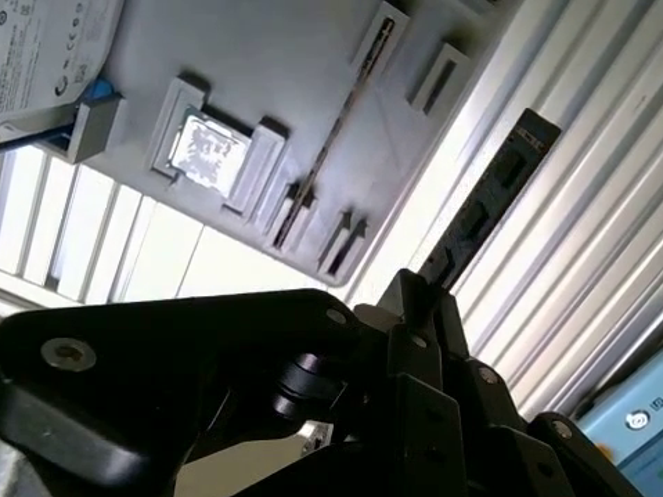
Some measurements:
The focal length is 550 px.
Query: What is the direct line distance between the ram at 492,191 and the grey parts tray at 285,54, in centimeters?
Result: The actual distance between the ram at 492,191 and the grey parts tray at 285,54 is close to 20.6 cm.
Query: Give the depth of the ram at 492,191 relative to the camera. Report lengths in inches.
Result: The distance from the camera to the ram at 492,191 is 5.3 in.
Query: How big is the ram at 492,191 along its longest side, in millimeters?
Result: The longest measurement of the ram at 492,191 is around 50 mm.
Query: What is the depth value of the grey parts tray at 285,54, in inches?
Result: Measured from the camera, the grey parts tray at 285,54 is 11.3 in away.
